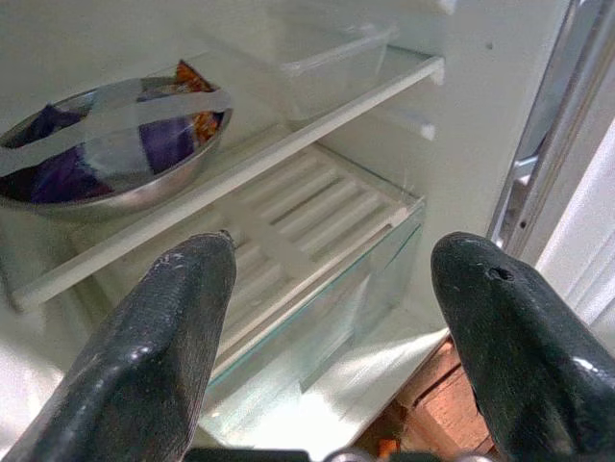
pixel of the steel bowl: 106,144
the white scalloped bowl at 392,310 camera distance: Not in frame.
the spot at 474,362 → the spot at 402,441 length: 71.0 cm.
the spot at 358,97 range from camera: 32.2 cm.
